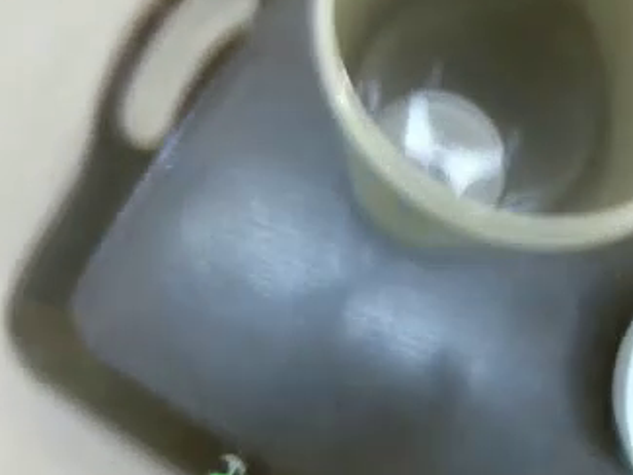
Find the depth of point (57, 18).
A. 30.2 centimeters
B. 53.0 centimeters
A. 30.2 centimeters
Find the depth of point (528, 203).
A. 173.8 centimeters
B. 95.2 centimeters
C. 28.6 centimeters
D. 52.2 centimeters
C. 28.6 centimeters
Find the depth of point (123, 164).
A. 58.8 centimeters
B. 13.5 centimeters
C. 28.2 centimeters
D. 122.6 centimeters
C. 28.2 centimeters
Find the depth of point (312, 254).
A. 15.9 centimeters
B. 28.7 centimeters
B. 28.7 centimeters
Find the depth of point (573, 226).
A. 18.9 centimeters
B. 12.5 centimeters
B. 12.5 centimeters
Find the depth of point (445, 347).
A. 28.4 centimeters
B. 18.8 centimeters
A. 28.4 centimeters
